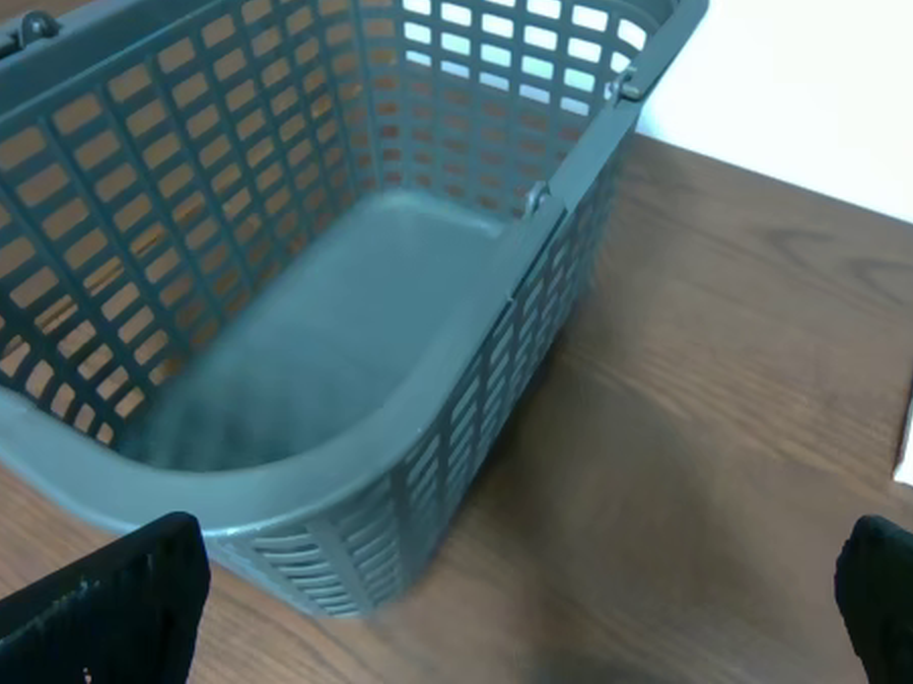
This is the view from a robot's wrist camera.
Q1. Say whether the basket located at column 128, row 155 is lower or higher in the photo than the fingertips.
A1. Higher

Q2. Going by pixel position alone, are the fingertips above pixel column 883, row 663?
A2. Yes

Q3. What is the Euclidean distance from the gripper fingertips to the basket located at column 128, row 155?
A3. Around 392 millimetres

